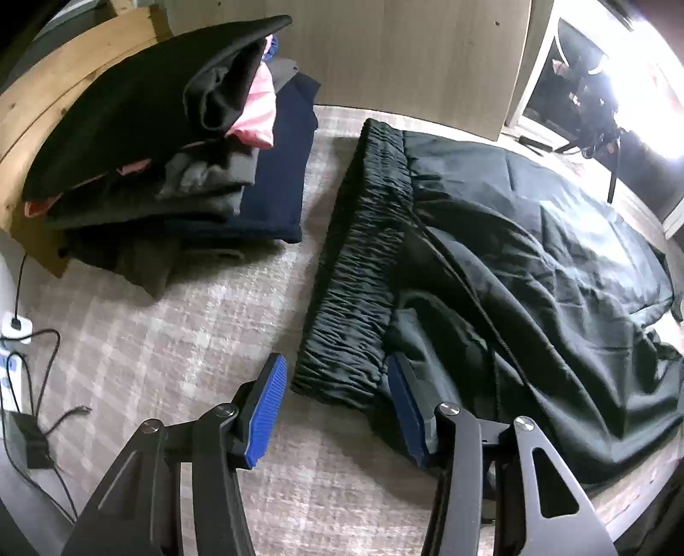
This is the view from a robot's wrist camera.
1. Looking at this photo, what's the depth of pixel (215, 194)? In m, please. Format: JSON
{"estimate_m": 0.134}
2. Looking at this photo, what's the depth of pixel (169, 306)? In m, please. Format: JSON
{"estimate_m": 0.172}
3. Looking at this photo, what's the depth of pixel (249, 318)? In m, please. Format: JSON
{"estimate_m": 0.172}
4. Looking at this photo, what's the depth of pixel (191, 381)? In m, please. Format: JSON
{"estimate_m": 0.149}
5. Looking at this photo, what's the depth of pixel (171, 330)? In m, please. Format: JSON
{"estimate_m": 0.164}
6. Looking at this photo, what's the depth of pixel (156, 300)? In m, please. Format: JSON
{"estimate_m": 0.173}
7. Tell me the distance from the viewpoint to pixel (349, 122). In m, please. Format: JSON
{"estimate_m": 0.297}
8. How far do you reckon pixel (191, 381) is from pixel (349, 122)? In m, please. Format: JSON
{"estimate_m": 0.338}
